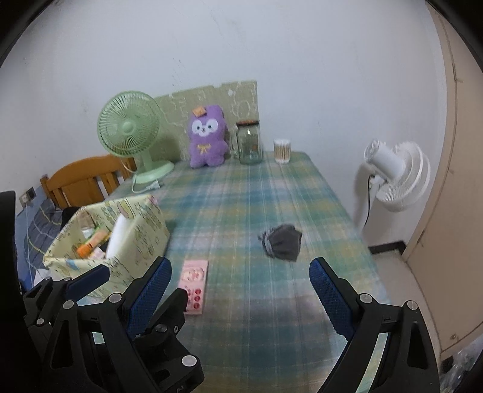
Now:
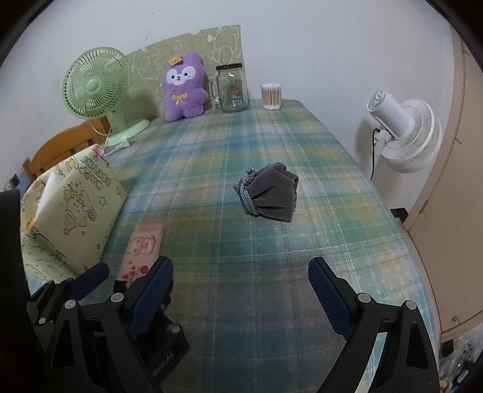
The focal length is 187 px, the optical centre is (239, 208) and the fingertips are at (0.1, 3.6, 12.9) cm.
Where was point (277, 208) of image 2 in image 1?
[288, 253]
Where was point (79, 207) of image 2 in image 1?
[144, 244]
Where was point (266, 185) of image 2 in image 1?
[281, 238]
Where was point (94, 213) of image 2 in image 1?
[152, 249]
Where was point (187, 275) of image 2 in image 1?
[228, 295]
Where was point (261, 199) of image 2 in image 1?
[277, 247]
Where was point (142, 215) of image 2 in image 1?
[187, 252]
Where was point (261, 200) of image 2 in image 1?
[278, 247]
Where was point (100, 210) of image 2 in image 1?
[155, 247]
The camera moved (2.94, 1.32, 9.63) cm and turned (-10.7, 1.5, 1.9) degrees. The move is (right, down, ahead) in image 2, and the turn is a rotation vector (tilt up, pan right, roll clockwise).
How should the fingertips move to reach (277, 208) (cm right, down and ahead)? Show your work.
Same point in image 1: (288, 253)
Lens distortion: small
Corrected for the turn = (288, 253) rotated by (10.7, -1.5, -1.9) degrees = (282, 216)
Disparity in y = 216 − 208 = 8 px, too small to triangulate
Depth ≈ 17.3 cm
Right of the camera = (x − centre x) × depth / focal length = (277 − 239) × 17.3 / 187 = 3.5 cm
Down from the camera = (y − centre y) × depth / focal length = (208 − 208) × 17.3 / 187 = 0.0 cm
Offset = (right, down, depth) − fingertips = (3.5, 0.0, 17.3) − (0.1, 3.6, 12.9) = (3.4, -3.6, 4.4) cm
Would closing now pinch that exact spot? no
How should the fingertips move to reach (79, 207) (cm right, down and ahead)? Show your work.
Same point in image 1: (144, 244)
Lens distortion: too large to triangulate
Depth ≈ 14.4 cm
Right of the camera ≈ -17.2 cm
Down from the camera ≈ -0.1 cm
Offset = (right, down, depth) − fingertips = (-17.2, -0.1, 14.4) − (0.1, 3.6, 12.9) = (-17.3, -3.7, 1.5) cm
Would closing now pinch that exact spot? no
